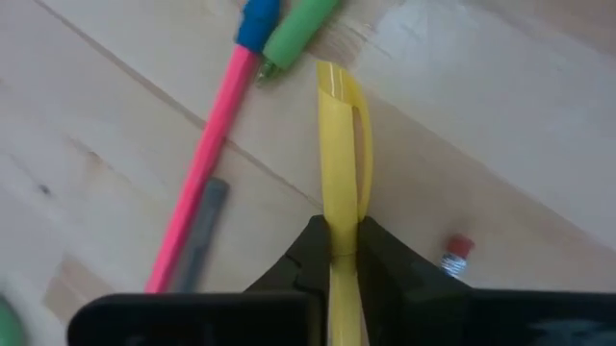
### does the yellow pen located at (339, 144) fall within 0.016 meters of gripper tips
no

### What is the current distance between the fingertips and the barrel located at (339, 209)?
approximately 1.1 centimeters

